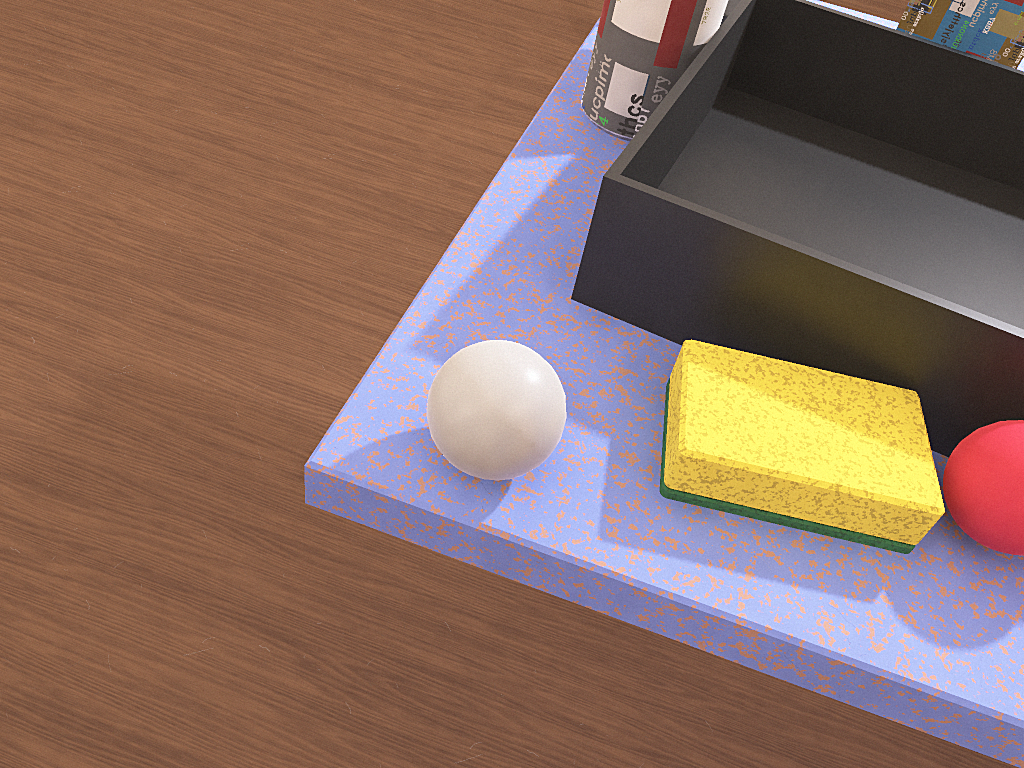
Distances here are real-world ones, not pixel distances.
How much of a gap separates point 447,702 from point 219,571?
35.6cm

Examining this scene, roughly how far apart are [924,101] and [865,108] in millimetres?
38

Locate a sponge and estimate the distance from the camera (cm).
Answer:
[798,448], 36.3 cm

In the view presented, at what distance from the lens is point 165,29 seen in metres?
2.188

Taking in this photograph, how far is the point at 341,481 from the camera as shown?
359mm

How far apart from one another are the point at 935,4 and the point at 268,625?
996 millimetres

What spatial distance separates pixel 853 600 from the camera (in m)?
0.353

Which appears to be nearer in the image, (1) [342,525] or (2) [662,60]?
(2) [662,60]

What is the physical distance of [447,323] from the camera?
0.430 metres

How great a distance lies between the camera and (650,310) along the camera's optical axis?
44.0cm

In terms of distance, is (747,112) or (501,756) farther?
(501,756)

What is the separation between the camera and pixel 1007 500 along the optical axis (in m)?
0.349

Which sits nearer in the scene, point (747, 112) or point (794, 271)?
point (794, 271)

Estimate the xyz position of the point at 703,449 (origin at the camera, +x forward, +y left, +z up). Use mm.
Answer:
(355, -77, -26)

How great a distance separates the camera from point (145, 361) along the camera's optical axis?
4.670 ft

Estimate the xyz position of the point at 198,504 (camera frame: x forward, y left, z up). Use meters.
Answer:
(1.253, 0.448, -0.172)

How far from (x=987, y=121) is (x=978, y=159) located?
2.8 centimetres

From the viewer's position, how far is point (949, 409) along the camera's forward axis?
15.85 inches
